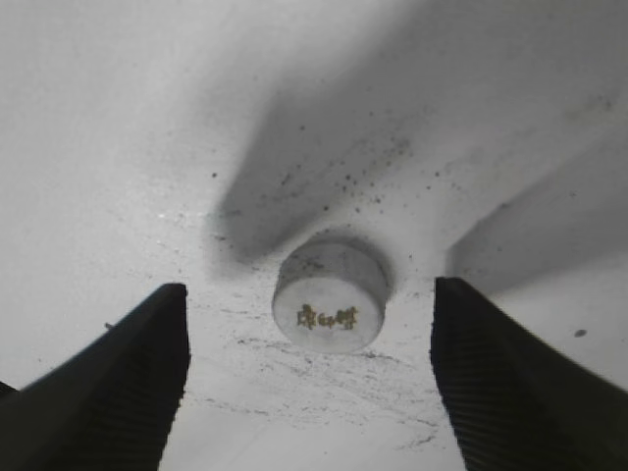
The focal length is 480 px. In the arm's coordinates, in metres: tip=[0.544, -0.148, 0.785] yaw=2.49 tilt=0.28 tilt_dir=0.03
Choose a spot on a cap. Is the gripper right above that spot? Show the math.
Cap: at (331, 295)
Spot straight below the gripper: (311, 317)
Offset right in the picture ≈ 0.005 m
Offset up in the picture ≈ 0.009 m
Picture right, in the arm's axes = (cos(yaw), sin(yaw)) = (cos(2.49), sin(2.49)) = (-0.795, 0.606)
Picture up, in the arm's axes = (-sin(yaw), cos(yaw)) = (-0.606, -0.795)
Move = offset right × picture right + offset up × picture up = 0.005 × (-0.795, 0.606) + 0.009 × (-0.606, -0.795) = (-0.009, -0.004) m
New position = tip + move = (0.544, -0.148) + (-0.009, -0.004) = (0.535, -0.152) m
Distance to move = √((-0.009)² + (-0.004)²) = 0.010 m
Lined up (within 0.02 m)? 0.010 < 0.02, so yes
